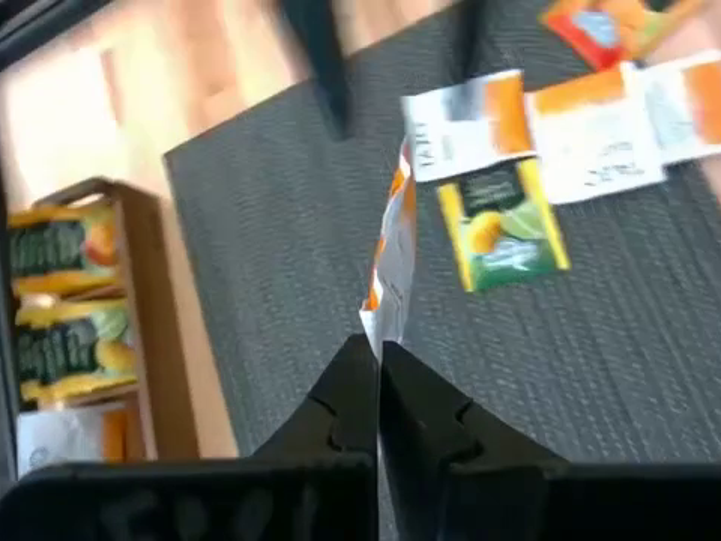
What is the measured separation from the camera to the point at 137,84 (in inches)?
17.37

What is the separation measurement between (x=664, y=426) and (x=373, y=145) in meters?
0.262

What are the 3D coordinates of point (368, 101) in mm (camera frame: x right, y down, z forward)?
(6, -129, 374)

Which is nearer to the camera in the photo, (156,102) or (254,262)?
(254,262)

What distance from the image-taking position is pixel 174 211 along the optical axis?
40.9cm

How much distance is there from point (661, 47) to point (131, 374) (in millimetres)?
432

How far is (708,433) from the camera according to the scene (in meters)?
0.285

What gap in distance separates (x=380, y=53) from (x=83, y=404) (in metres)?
0.350

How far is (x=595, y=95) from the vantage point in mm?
326

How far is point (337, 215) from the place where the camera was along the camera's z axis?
14.48 inches

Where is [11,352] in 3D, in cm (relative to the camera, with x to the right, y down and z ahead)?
(-31.7, 7.4, 42.1)

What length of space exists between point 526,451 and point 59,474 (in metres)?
0.052

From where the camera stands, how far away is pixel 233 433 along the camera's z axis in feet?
1.197

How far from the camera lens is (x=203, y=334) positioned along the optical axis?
0.384 metres

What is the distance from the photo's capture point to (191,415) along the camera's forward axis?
373 millimetres

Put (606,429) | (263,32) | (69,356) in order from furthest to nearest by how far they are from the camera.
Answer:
(263,32) → (69,356) → (606,429)

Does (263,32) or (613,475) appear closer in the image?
(613,475)

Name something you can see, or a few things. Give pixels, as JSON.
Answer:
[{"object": "orange-and-white tea packet", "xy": [388, 248]}]
